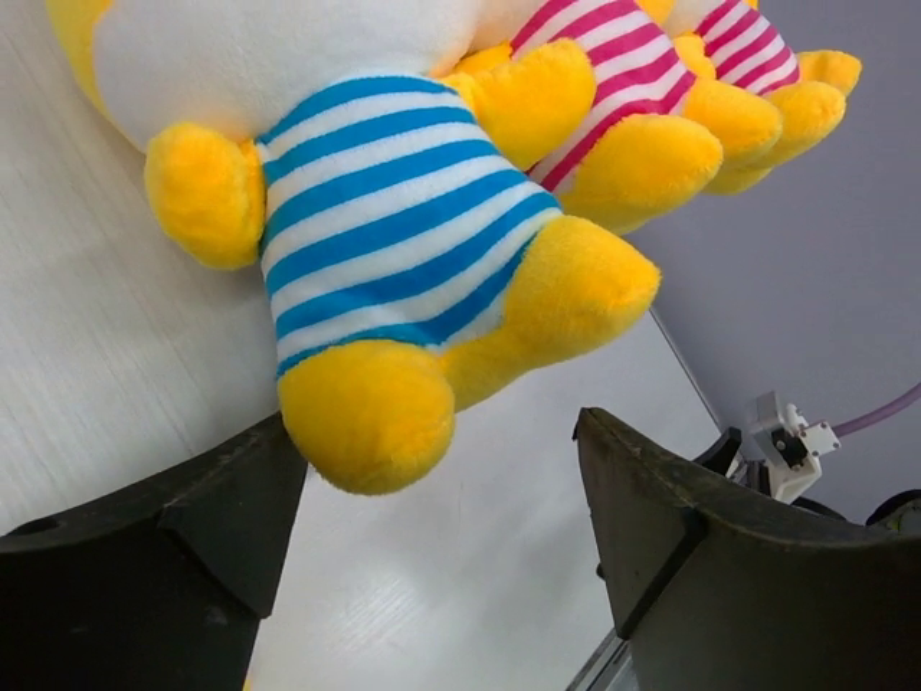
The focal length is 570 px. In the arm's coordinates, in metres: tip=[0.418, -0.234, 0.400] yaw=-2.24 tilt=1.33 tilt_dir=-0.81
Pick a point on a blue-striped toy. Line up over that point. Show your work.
Blue-striped toy: pixel (382, 216)
Where the gripper would land: (442, 414)
Error right in the picture ~ -0.030 m
Error up in the picture ~ 0.036 m
Picture right, in the arm's axes = (cos(yaw), sin(yaw)) = (cos(-2.24), sin(-2.24)) = (-0.620, -0.784)
Picture up, in the arm's axes = (-sin(yaw), cos(yaw)) = (0.784, -0.620)
Move = error right * picture right + error up * picture up = -0.030 * (-0.620, -0.784) + 0.036 * (0.784, -0.620) = (0.047, 0.001) m
New position = tip + move = (0.418, -0.234) + (0.047, 0.001) = (0.465, -0.233) m
Length of the move = sqrt(0.047**2 + 0.001**2) = 0.047 m
Lined up to begin with (within 0.02 m)? 0.047 >= 0.02, so no
